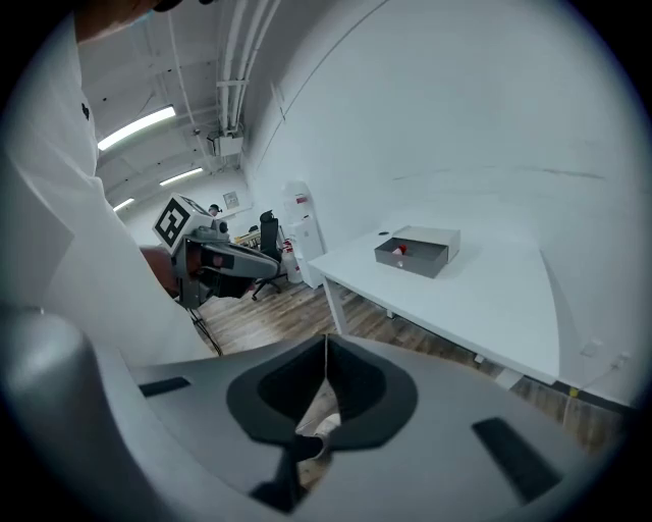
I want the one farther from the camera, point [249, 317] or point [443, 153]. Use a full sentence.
Ranking point [249, 317] and point [443, 153] by depth, the farther comes out as point [249, 317].
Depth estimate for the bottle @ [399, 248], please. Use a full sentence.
The bottle @ [399, 248] has a depth from the camera of 0.546 m.
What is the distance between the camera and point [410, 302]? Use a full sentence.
In this image, the depth of point [410, 302] is roughly 0.339 m.
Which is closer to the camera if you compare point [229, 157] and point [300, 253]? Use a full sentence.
Of point [229, 157] and point [300, 253], the one in front from the camera's view is point [300, 253].
